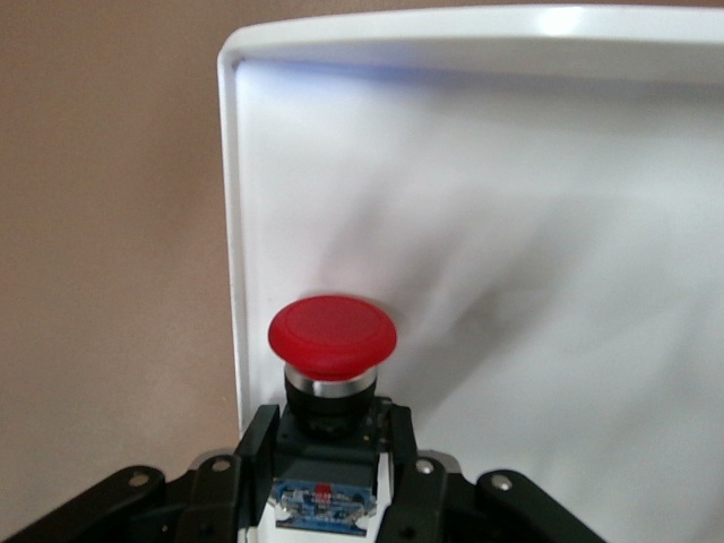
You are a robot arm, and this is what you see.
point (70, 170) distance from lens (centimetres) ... 29.1
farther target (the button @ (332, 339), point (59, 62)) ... point (59, 62)
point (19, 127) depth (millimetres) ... 282
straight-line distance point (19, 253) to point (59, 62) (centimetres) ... 14.1
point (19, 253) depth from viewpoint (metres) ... 0.316
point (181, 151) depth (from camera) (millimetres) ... 282
